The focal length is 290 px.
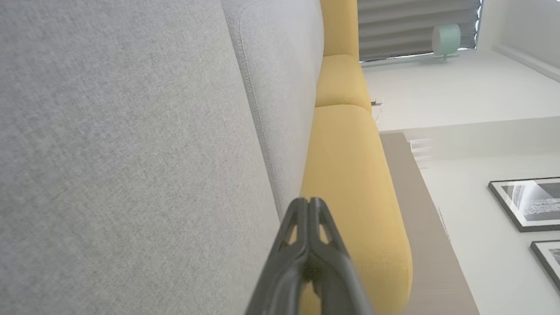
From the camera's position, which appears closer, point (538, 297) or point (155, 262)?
point (155, 262)

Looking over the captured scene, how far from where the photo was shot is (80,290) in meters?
0.139

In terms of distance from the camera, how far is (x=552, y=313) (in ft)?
3.155

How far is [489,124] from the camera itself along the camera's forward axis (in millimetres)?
1826

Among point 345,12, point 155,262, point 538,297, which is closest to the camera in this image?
point 155,262

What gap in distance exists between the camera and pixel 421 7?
3.249 meters

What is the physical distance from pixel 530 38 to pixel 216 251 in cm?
370.9

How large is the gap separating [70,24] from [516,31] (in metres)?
3.974

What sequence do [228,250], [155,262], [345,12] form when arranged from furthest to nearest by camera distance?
[345,12], [228,250], [155,262]

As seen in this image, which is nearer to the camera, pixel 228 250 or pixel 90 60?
pixel 90 60

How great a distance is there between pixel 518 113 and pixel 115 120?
2.428 metres

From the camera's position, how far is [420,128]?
6.306 ft

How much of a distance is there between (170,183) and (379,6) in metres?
3.745

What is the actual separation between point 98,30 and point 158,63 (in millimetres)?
48

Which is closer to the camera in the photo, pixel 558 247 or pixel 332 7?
pixel 558 247

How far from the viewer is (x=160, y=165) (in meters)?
0.202

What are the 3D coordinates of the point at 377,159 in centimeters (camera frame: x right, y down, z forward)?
(39.3, 0.7, 115.1)

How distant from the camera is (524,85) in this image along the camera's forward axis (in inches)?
88.27

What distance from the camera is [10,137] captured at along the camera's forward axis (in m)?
0.120

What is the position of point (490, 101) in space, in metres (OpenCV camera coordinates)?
(1.567, -0.421, 2.067)

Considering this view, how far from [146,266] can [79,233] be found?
0.163 ft

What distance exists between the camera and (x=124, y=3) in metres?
0.189

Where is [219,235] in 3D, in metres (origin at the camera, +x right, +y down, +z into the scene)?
(-0.055, 0.071, 0.267)
